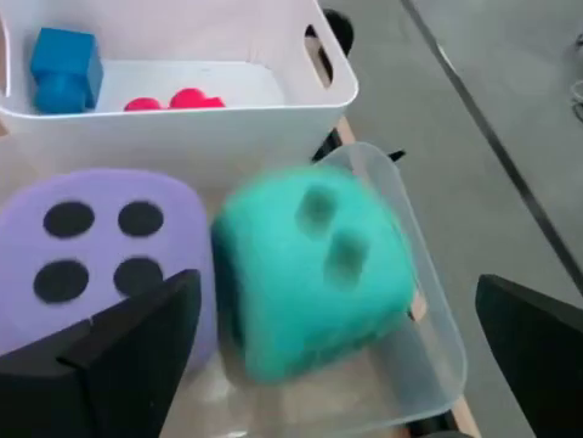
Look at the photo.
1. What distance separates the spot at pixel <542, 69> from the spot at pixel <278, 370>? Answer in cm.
282 cm
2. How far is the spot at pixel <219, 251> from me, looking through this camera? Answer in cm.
19 cm
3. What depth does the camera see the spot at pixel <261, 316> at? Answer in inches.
6 in
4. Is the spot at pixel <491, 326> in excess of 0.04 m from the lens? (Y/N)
Y
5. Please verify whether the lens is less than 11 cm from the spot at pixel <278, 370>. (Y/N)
N
